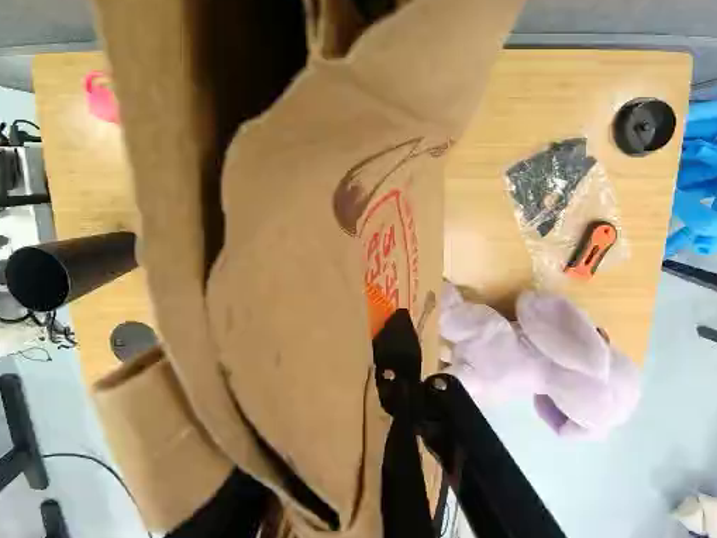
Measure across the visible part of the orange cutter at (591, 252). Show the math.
Physical span ~ 10.3 cm
Opposite edges: (576, 278), (608, 223)
Span in pixels = sqrt((608 - 576)**2 + (278 - 223)**2) = 64 px
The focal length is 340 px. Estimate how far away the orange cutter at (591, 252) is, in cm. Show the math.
Depth = focal length * physical span / span in pixels = 340 * 10.3 / 64 = 54.7 cm
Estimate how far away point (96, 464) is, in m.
1.498
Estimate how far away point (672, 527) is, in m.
1.535
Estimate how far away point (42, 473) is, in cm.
150.2
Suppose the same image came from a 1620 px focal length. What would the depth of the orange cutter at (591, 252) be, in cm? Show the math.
Depth = focal length * physical span / span in pixels = 1620 * 10.3 / 64 = 260.7 cm
